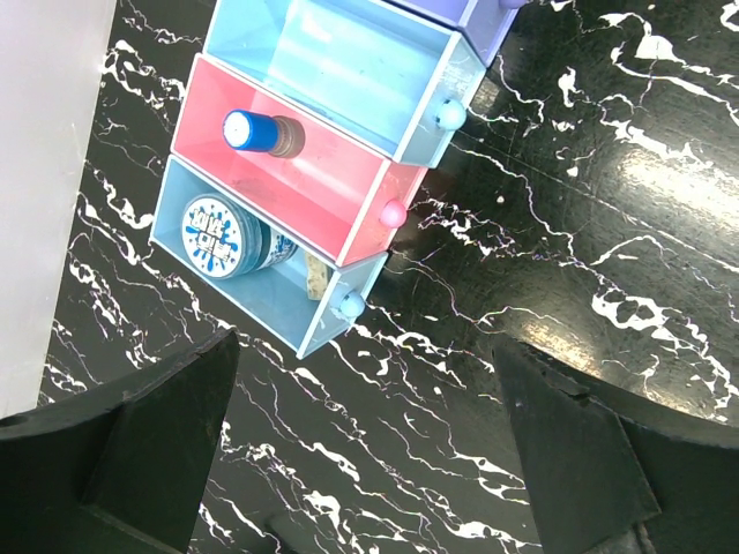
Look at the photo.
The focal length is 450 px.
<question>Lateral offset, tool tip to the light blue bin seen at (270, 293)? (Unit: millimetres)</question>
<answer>Left: 80 mm.</answer>
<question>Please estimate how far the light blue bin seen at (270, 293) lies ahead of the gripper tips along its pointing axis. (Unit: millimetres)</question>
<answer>~146 mm.</answer>
